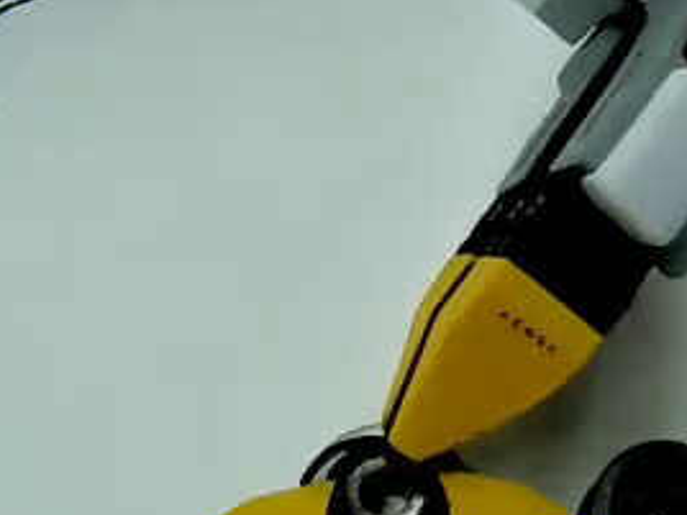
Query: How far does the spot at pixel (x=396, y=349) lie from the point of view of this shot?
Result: Looks like 6.9 in.
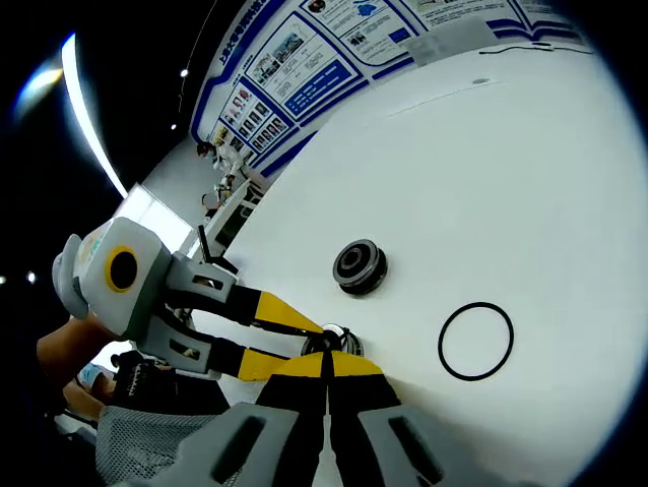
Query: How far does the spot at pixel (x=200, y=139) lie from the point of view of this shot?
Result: Looks like 136.3 in.
